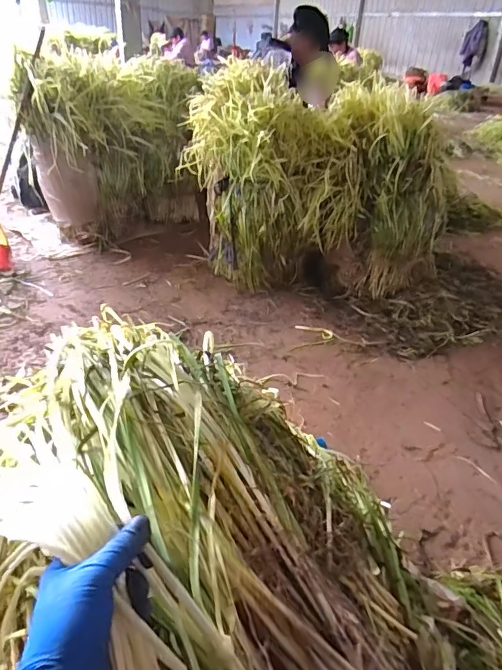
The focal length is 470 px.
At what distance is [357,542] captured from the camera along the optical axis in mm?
488

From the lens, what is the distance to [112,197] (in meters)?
1.971

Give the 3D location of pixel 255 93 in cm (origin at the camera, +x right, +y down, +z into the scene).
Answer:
(1.4, -76.9, 149.3)

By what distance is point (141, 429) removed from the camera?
464 millimetres

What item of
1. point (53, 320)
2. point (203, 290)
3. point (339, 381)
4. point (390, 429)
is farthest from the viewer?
point (203, 290)

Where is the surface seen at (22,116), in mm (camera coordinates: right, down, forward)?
(-871, -830, 1783)

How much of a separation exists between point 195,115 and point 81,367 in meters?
1.309

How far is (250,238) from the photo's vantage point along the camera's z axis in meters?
1.616

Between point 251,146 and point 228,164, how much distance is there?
11.1cm

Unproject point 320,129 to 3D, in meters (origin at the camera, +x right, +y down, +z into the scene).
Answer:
(0.230, -0.675, 1.537)

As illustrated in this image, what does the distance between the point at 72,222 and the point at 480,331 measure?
1.657 meters

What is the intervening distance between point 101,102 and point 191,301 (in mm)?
867

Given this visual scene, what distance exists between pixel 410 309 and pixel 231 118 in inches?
34.46

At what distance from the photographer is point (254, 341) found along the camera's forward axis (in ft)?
4.935

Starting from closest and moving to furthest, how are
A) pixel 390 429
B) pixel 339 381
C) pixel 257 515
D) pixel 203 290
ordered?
pixel 257 515 → pixel 390 429 → pixel 339 381 → pixel 203 290

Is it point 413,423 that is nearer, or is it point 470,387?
point 413,423

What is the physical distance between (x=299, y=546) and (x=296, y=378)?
0.900 metres

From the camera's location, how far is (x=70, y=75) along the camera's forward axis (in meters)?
1.660

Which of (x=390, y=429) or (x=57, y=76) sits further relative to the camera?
(x=57, y=76)

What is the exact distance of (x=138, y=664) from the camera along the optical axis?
12.17 inches

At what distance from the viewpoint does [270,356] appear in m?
1.411

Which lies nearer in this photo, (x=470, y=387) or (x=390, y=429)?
(x=390, y=429)

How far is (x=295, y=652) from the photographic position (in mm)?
360
